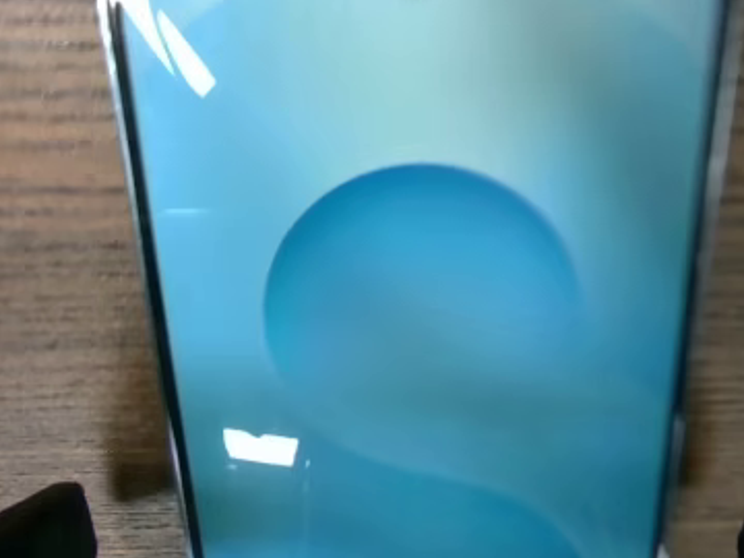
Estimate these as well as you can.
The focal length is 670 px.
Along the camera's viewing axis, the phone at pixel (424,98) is 81 mm out.
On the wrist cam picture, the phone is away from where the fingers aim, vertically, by 56 mm up.
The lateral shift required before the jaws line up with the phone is 1 mm to the right.
